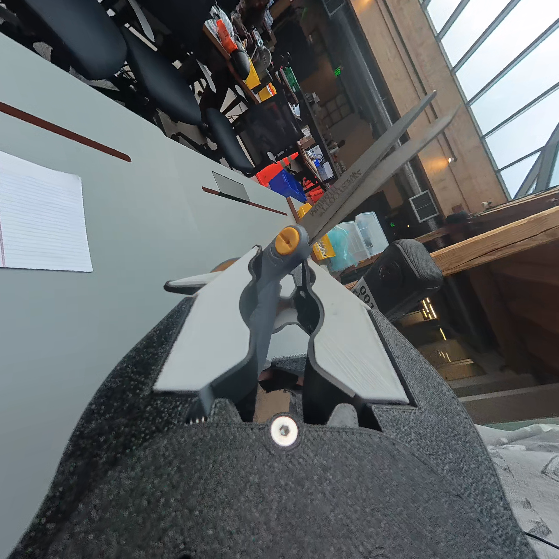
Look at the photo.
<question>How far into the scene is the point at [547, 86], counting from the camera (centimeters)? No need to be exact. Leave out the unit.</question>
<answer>397</answer>
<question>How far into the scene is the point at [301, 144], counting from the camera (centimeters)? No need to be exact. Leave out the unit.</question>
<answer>387</answer>
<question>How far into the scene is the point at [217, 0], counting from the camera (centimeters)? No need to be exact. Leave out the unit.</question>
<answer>205</answer>
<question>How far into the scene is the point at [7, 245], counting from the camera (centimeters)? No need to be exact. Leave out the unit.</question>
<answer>32</answer>
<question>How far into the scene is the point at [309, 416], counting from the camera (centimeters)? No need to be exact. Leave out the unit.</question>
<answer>20</answer>
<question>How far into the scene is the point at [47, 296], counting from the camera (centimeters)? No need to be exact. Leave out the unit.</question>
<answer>33</answer>
